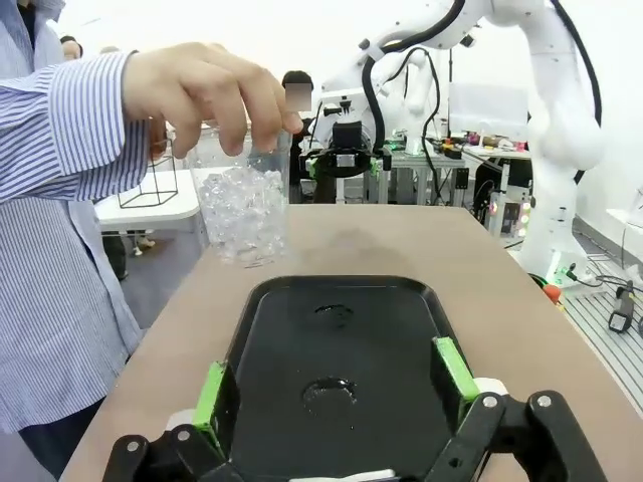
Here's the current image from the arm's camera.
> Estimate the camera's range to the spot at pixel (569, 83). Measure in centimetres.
The spot at pixel (569, 83) sits about 57.5 cm away.
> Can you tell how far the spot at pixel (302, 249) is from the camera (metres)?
The camera is 0.680 m from the spot at pixel (302, 249).
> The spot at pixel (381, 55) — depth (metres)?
Roughly 0.655 m.
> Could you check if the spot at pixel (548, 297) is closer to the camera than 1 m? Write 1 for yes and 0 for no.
1
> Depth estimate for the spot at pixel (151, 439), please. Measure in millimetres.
Depth: 290 mm.
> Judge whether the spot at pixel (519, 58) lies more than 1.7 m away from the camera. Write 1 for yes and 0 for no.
1
